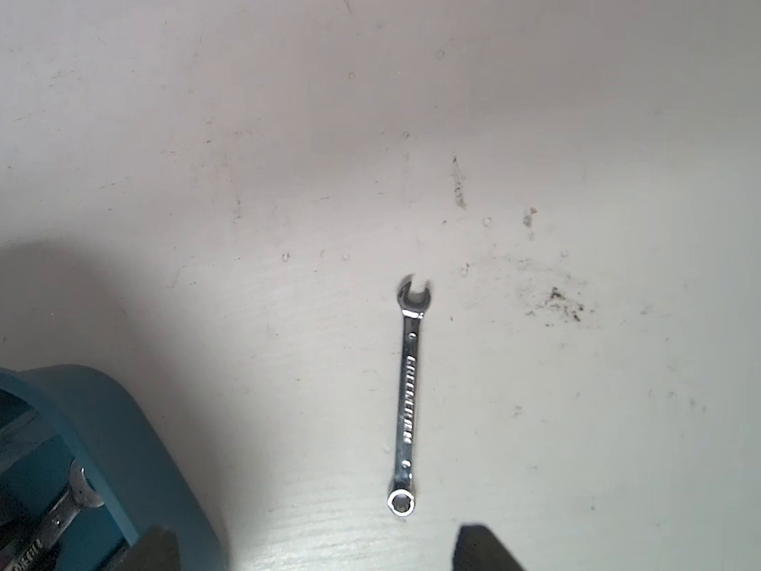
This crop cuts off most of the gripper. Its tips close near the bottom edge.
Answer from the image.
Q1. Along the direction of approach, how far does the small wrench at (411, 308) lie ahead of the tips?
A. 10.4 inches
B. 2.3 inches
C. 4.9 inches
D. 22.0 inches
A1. C

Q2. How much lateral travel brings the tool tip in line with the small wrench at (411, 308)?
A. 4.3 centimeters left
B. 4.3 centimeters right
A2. B

